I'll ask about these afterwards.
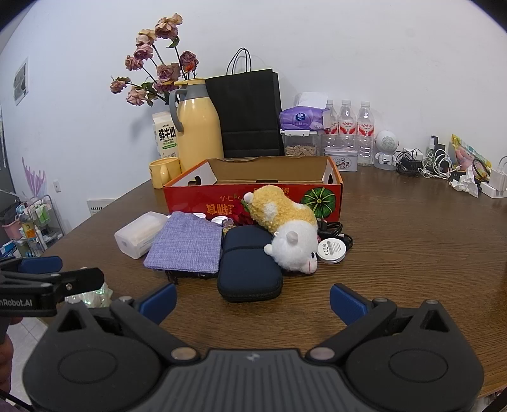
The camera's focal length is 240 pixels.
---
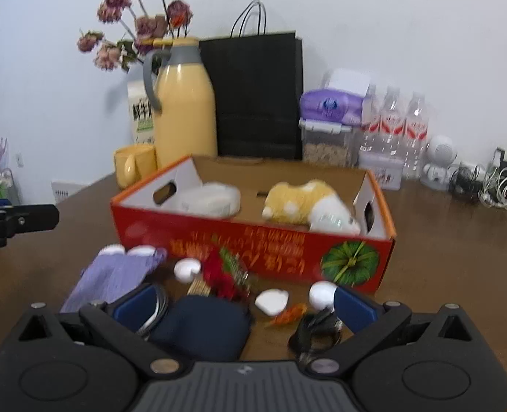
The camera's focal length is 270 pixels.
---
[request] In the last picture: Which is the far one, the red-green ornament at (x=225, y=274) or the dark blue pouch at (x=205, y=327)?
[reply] the red-green ornament
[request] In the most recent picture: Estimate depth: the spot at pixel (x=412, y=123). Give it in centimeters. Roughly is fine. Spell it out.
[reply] fifty-five centimetres
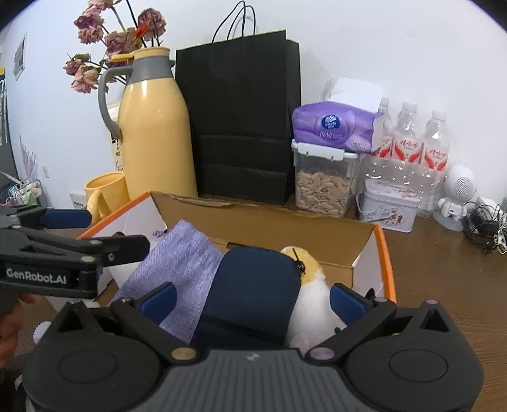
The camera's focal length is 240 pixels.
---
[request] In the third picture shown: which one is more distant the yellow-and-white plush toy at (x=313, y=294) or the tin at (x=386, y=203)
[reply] the tin
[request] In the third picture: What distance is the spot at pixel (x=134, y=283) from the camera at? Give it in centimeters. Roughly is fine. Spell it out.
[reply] twenty-one centimetres
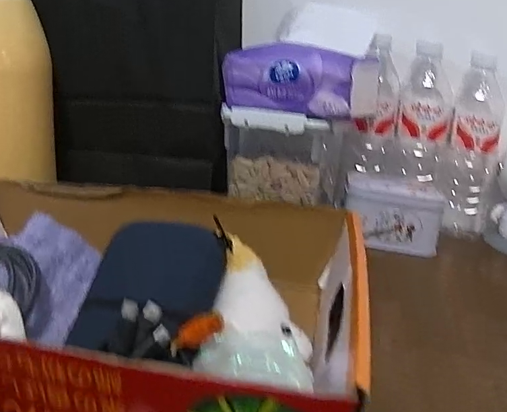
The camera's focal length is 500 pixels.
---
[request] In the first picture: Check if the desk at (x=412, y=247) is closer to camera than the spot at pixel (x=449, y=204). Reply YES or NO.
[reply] YES
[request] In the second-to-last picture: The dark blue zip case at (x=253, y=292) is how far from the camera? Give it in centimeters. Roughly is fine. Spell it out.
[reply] seventeen centimetres
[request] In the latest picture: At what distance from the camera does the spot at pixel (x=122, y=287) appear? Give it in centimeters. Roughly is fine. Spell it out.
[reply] twenty-five centimetres
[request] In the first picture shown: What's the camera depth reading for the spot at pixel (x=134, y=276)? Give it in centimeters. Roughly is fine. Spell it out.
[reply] thirty-one centimetres
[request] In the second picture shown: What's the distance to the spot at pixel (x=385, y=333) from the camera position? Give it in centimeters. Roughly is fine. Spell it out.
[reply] seven centimetres
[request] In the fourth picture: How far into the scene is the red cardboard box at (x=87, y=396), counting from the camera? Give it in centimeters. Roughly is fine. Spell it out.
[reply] eighteen centimetres
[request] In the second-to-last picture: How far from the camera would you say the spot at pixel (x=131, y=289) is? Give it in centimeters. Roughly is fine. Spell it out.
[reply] twenty-one centimetres
